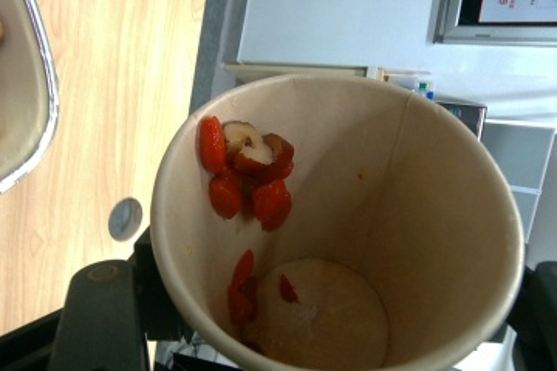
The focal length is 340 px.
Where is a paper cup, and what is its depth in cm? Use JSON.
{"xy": [395, 248], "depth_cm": 12.4}
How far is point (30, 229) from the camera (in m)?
0.275
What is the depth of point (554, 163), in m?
2.040
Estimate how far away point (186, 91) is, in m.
0.435
